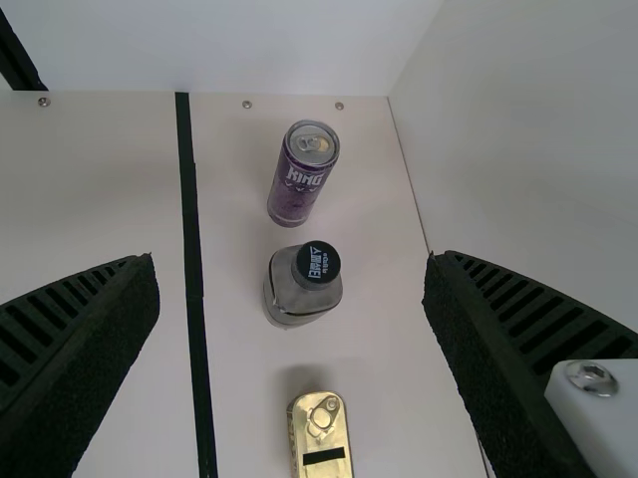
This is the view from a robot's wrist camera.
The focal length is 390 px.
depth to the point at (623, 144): 0.293 metres.
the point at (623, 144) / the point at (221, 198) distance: 0.413 metres.
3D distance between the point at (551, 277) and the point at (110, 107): 0.557 metres.
